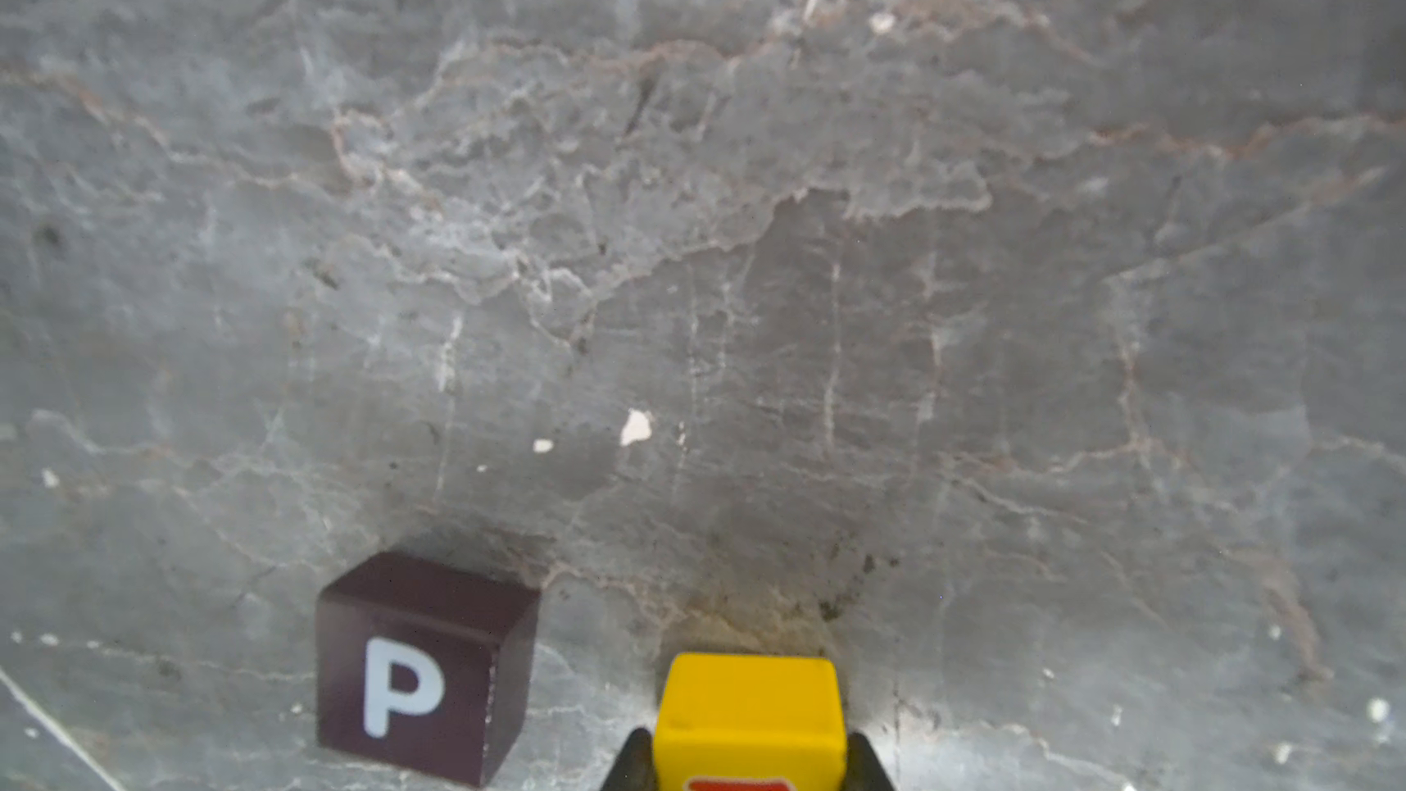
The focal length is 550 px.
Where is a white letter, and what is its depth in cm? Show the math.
Location: (385, 652)
Opposite edges: (364, 687), (443, 689)
Size in the image = √((443 − 364)² + (689 − 687)²) = 79 px
Actual size ≈ 1.3 cm
Distance = focal length × actual size ÷ size in the image = 550 × 1.3 ÷ 79 = 9.1 cm
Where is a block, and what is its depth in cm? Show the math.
Location: (750, 730)
Opposite edges: (655, 770), (841, 781)
Size in the image = √((841 − 655)² + (781 − 770)²) = 186 px
Actual size ≈ 2.8 cm
Distance = focal length × actual size ÷ size in the image = 550 × 2.8 ÷ 186 = 8.3 cm
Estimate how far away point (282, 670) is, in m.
0.109
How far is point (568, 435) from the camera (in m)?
0.092
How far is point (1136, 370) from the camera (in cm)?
8.2
